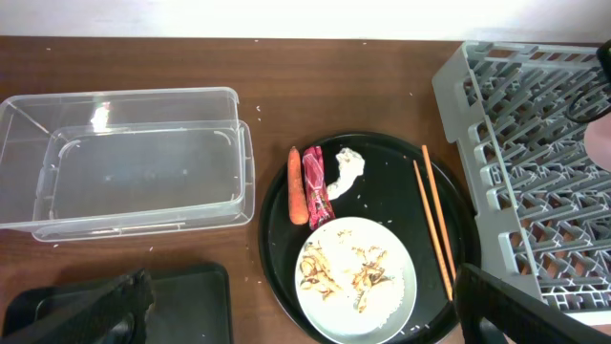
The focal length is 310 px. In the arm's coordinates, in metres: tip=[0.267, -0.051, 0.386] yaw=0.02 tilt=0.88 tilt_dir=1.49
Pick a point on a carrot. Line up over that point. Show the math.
Carrot: pixel (298, 206)
Going straight down, the gripper lands at: (271, 302)
Offset right in the picture: about 0.034 m
Offset up in the picture: about 0.139 m
Picture right, in the arm's axes = (cos(yaw), sin(yaw)) = (cos(0.02), sin(0.02)) = (1.000, 0.020)
Picture up, in the arm's axes = (-sin(yaw), cos(yaw)) = (-0.020, 1.000)
Move = offset right * picture right + offset up * picture up = 0.034 * (1.000, 0.020) + 0.139 * (-0.020, 1.000) = (0.031, 0.140) m
Goal = tip + move = (0.267, -0.051) + (0.031, 0.140) = (0.298, 0.089) m
Distance to move = sqrt(0.031^2 + 0.140^2) = 0.143 m
Lined up before the move (within 0.02 m)? 0.143 >= 0.02, so no
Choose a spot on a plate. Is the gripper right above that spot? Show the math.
Plate: pixel (348, 326)
Going straight down, the gripper lands at: (271, 302)
Offset right in the picture: about 0.113 m
Offset up in the picture: about -0.031 m
Picture right, in the arm's axes = (cos(yaw), sin(yaw)) = (cos(0.02), sin(0.02)) = (1.000, 0.020)
Picture up, in the arm's axes = (-sin(yaw), cos(yaw)) = (-0.020, 1.000)
Move = offset right * picture right + offset up * picture up = 0.113 * (1.000, 0.020) + (-0.031) * (-0.020, 1.000) = (0.114, -0.029) m
Goal = tip + move = (0.267, -0.051) + (0.114, -0.029) = (0.381, -0.080) m
Distance to move = sqrt(0.114^2 + (-0.029)^2) = 0.118 m
Lined up (within 0.02 m)? 0.118 >= 0.02, so no
